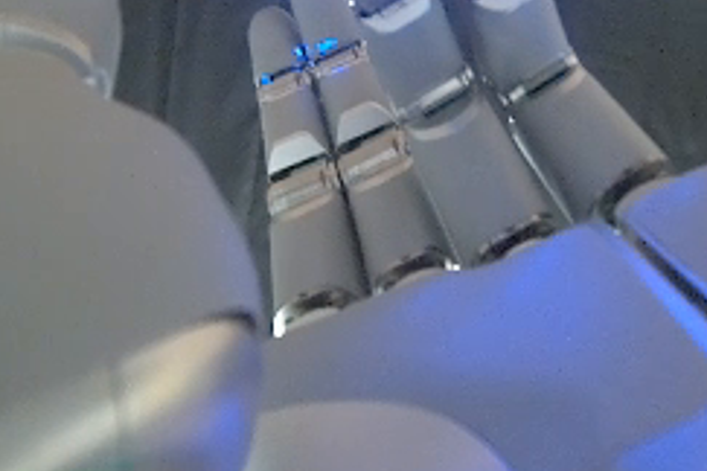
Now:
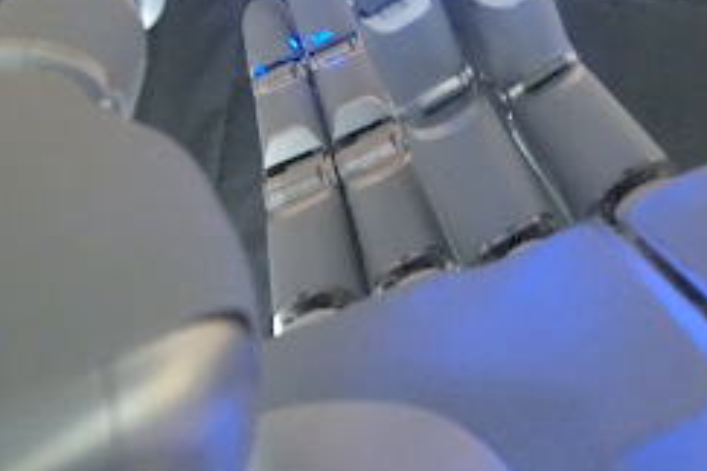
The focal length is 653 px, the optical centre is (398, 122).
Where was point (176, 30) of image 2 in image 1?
[210, 38]
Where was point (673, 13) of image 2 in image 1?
out of view
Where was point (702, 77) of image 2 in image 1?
out of view
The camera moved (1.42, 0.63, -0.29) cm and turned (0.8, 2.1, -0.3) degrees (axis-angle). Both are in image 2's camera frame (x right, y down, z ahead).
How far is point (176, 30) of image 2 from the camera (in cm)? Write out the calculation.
In image 1: (210, 38)
Lens distortion: small, but non-square pixels can throw off triangulation
Estimated depth ≈ 68.4 cm
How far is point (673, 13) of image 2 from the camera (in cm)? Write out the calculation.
In image 1: out of view, so can't triangulate
Estimated depth ≈ 69.0 cm
